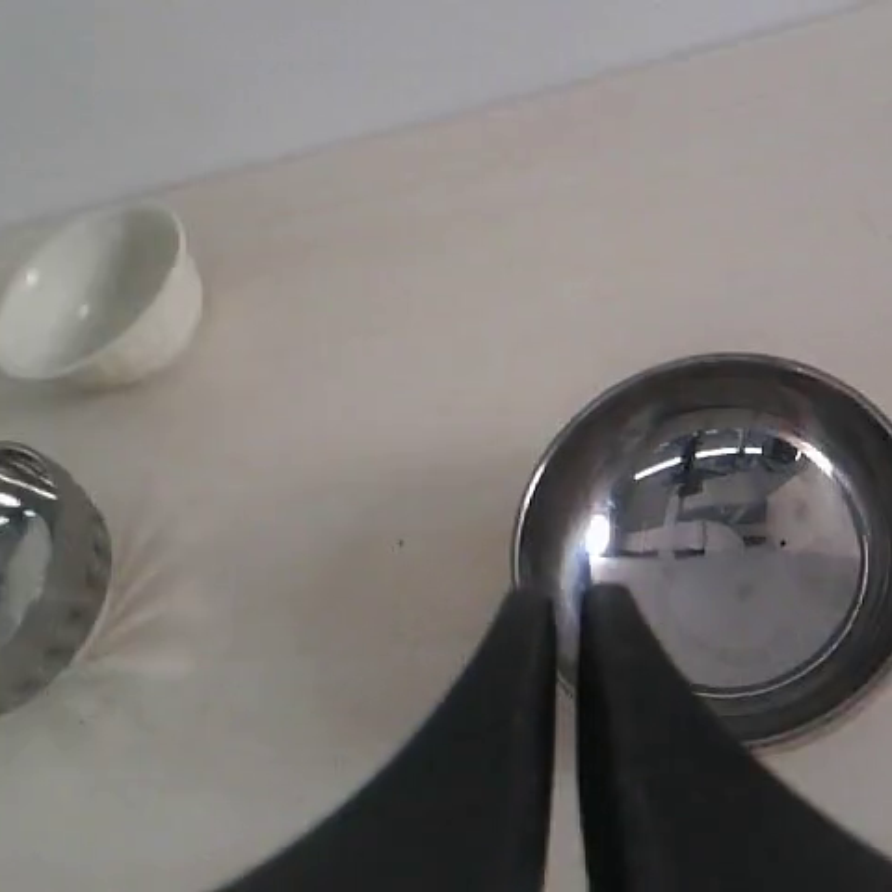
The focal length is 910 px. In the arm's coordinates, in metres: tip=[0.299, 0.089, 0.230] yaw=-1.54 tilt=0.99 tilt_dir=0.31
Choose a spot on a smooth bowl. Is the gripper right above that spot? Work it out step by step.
Smooth bowl: at (757, 539)
Going straight down, the gripper lands at: (822, 867)
Offset right in the picture ~ -0.005 m
Offset up in the picture ~ 0.104 m
Picture right, in the arm's axes = (cos(yaw), sin(yaw)) = (cos(-1.54), sin(-1.54)) = (0.031, -1.000)
Picture up, in the arm's axes = (-sin(yaw), cos(yaw)) = (1.000, 0.031)
Move = offset right * picture right + offset up * picture up = -0.005 * (0.031, -1.000) + 0.104 * (1.000, 0.031) = (0.104, 0.008) m
New position = tip + move = (0.299, 0.089) + (0.104, 0.008) = (0.403, 0.097) m
Distance to move = sqrt(0.104**2 + 0.008**2) = 0.104 m
Lined up (within 0.02 m)? 0.104 >= 0.02, so no
